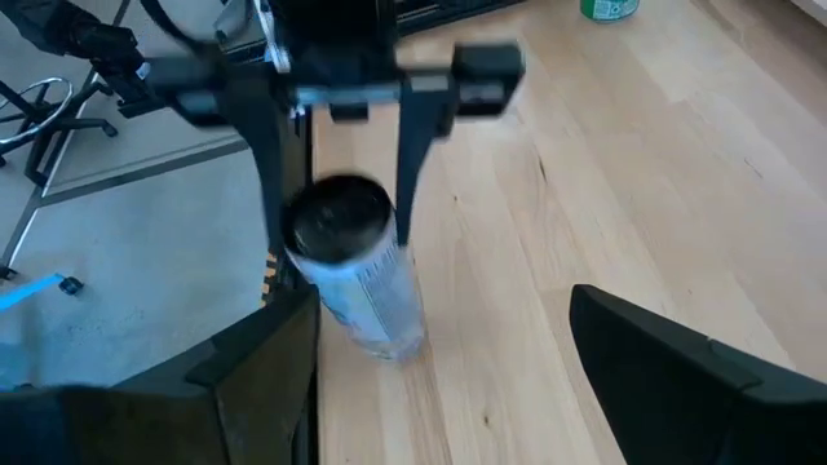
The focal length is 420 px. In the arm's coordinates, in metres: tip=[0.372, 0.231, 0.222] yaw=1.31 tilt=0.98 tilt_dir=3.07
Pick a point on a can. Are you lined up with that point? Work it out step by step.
Can: at (349, 257)
Spot straight below the gripper: (520, 433)
Offset right in the image ≈ -0.055 m
Offset up in the image ≈ 0.052 m
Image right, in the arm's axes = (cos(yaw), sin(yaw)) = (cos(1.31), sin(1.31)) = (0.258, 0.966)
Image up, in the arm's axes = (-sin(yaw), cos(yaw)) = (-0.966, 0.258)
Move = offset right × image right + offset up × image up = -0.055 × (0.258, 0.966) + 0.052 × (-0.966, 0.258) = (-0.064, -0.040) m
Target = tip + move = (0.372, 0.231) + (-0.064, -0.040) = (0.308, 0.191) m
Distance to move = √((-0.064)² + (-0.040)²) = 0.075 m
Lined up (within 0.02 m)? 0.075 ≥ 0.02, so no
